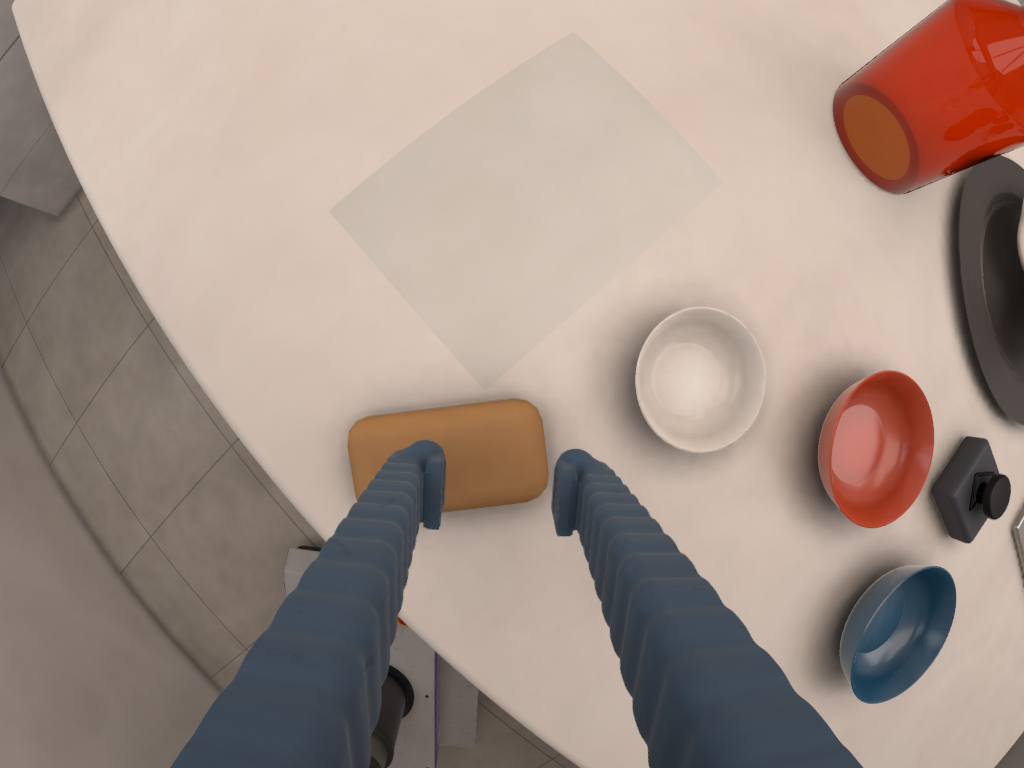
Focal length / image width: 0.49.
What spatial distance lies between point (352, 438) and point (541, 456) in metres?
0.139

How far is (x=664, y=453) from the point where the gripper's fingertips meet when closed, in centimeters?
16.8

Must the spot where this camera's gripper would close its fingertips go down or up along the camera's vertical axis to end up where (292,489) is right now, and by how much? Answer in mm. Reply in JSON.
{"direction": "down", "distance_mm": 27}

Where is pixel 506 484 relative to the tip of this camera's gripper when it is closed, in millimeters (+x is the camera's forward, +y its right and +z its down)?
(61, 4, 11)

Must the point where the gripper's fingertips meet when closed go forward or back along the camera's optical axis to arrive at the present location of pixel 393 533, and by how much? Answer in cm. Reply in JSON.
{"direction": "back", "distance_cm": 14.3}

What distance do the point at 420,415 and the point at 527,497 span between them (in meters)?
0.098

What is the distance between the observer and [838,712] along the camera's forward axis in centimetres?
41.9

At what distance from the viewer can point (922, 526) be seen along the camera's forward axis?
1.366 feet

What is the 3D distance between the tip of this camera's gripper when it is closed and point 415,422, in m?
0.093

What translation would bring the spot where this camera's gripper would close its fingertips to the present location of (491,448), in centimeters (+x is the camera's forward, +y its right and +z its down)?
(6.0, -0.7, -1.5)

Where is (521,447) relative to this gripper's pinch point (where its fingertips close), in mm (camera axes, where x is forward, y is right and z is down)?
(61, 14, -16)

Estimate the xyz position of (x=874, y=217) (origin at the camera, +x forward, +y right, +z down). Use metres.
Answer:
(0.405, 0.371, -0.170)

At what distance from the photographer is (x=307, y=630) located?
0.087 meters

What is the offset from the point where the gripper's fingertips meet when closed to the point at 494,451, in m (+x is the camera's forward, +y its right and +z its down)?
(0.060, -0.005, -0.013)

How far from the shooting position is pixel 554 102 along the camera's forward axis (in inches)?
15.31

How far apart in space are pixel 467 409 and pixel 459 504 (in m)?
0.070

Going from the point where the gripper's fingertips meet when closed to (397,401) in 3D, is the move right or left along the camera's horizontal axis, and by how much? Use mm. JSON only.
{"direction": "left", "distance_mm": 82}

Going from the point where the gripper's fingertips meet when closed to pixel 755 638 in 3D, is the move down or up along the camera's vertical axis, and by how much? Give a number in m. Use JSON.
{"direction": "down", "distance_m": 0.187}

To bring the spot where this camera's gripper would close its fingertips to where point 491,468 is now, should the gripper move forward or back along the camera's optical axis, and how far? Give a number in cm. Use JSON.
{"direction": "forward", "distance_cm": 6.0}

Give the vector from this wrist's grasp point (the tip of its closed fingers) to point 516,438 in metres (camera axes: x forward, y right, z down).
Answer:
(0.060, 0.011, -0.022)
